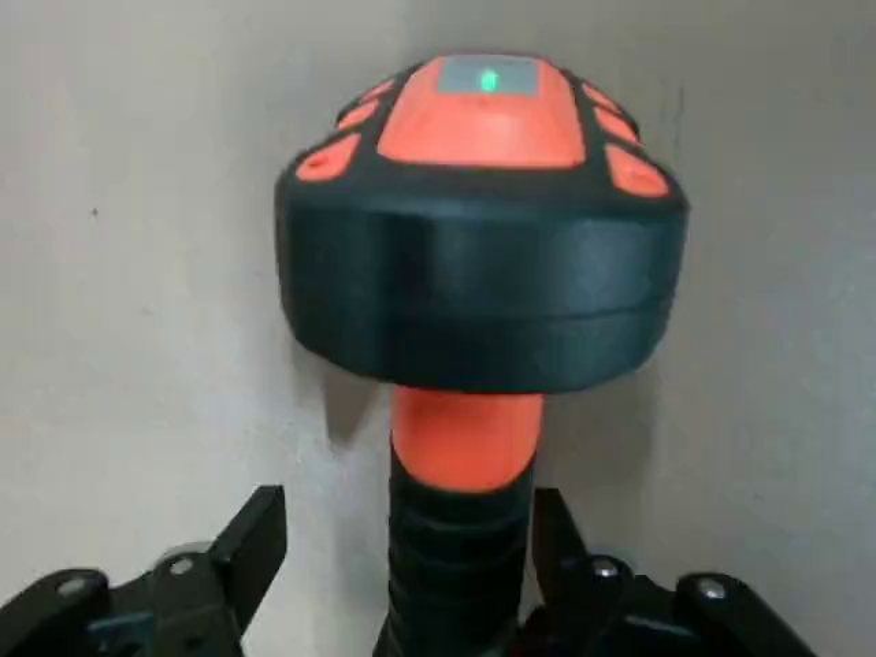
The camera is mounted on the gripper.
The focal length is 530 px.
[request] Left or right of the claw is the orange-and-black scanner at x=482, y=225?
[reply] Right.
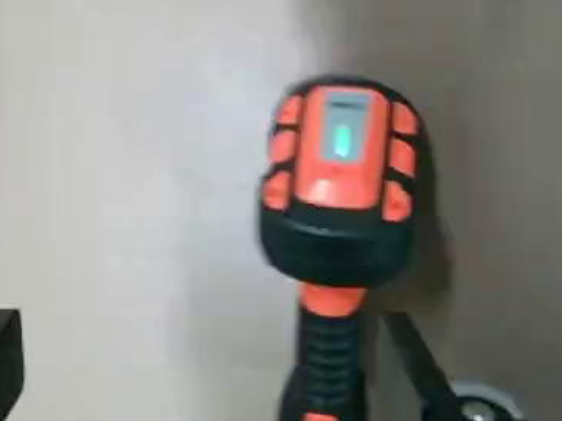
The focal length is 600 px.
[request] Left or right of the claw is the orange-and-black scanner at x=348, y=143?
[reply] Right.
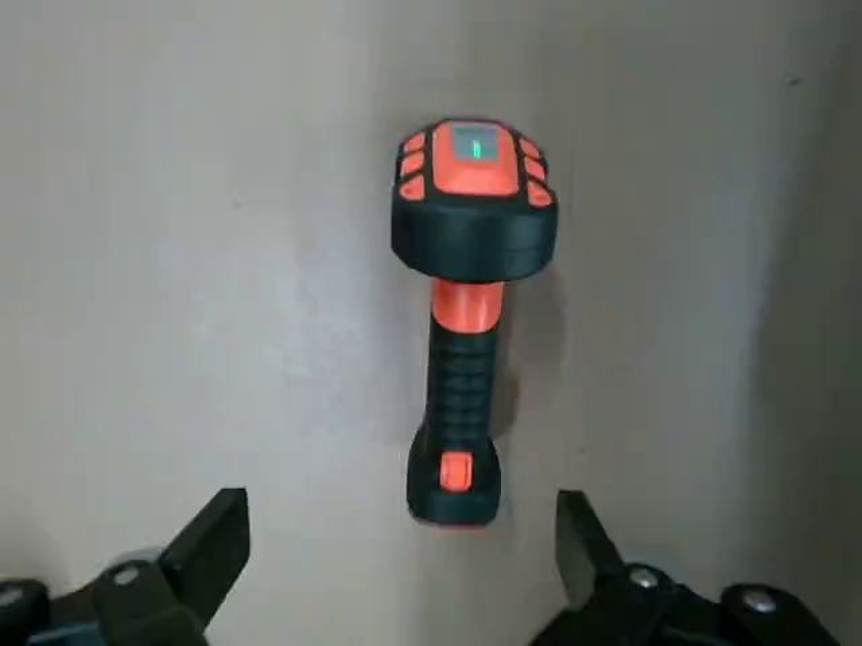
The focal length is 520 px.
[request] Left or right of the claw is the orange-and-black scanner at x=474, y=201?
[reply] Right.
